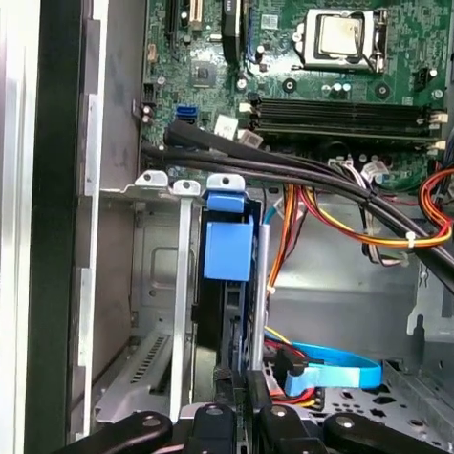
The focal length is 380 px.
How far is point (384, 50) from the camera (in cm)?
29.8
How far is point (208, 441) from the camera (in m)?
0.10
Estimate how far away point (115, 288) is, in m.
0.28
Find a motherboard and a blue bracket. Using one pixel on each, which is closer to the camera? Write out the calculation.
Motherboard: pixel (328, 78), depth ~ 30.4 cm
Blue bracket: pixel (345, 370), depth ~ 15.1 cm
Depths: 15.1 < 30.4
Closer to the camera: blue bracket
